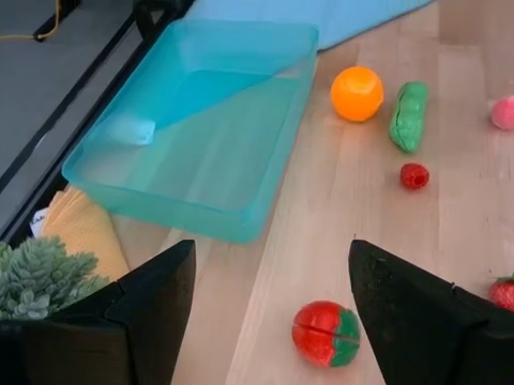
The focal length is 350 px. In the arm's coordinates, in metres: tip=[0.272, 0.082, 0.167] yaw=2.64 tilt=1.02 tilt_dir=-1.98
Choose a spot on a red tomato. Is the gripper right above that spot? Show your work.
Red tomato: pixel (327, 334)
Where the gripper would land: (296, 374)
Error right in the picture ≈ 0.023 m
Error up in the picture ≈ 0.016 m
Picture right, in the arm's axes = (cos(yaw), sin(yaw)) = (cos(2.64), sin(2.64)) = (-0.877, 0.481)
Picture up, in the arm's axes = (-sin(yaw), cos(yaw)) = (-0.481, -0.877)
Move = error right × picture right + error up × picture up = 0.023 × (-0.877, 0.481) + 0.016 × (-0.481, -0.877) = (-0.028, -0.003) m
Target = tip + move = (0.272, 0.082) + (-0.028, -0.003) = (0.244, 0.079) m
Distance to move = √((-0.028)² + (-0.003)²) = 0.028 m
Lined up (within 0.02 m)? 0.028 ≥ 0.02, so no
